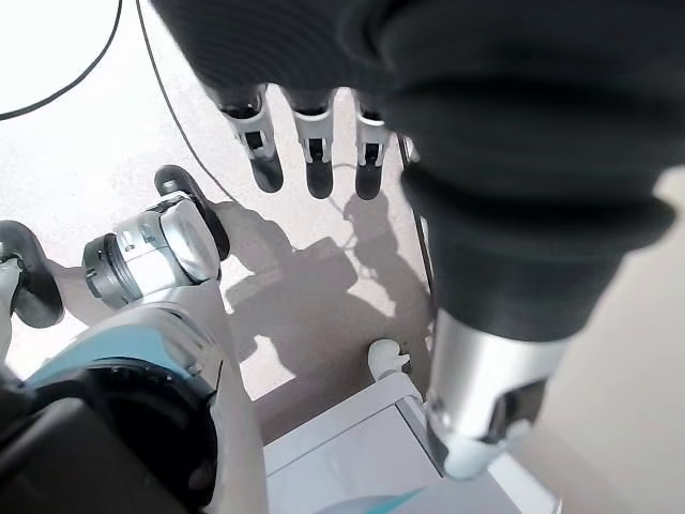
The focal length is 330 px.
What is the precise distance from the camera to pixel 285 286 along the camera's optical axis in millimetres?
761

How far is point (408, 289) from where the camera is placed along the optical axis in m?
0.832

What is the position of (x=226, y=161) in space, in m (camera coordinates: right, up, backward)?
(-0.207, 0.230, -0.636)

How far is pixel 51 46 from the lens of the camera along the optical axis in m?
0.517

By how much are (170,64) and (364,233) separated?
0.479 meters

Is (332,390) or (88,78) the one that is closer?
(88,78)

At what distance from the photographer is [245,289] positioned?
0.743 metres

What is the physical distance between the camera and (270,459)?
0.692m

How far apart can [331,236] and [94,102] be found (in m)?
0.480

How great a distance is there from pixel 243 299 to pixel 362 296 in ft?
0.933

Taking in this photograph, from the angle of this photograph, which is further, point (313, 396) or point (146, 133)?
point (313, 396)

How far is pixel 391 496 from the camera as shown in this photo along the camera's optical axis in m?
0.532

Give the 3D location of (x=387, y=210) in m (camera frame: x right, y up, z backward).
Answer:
(0.127, 0.165, -0.767)

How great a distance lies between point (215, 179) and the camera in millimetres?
638

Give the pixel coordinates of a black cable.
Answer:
(66, 89)

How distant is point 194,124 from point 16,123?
0.268 metres

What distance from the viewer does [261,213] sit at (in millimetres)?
705
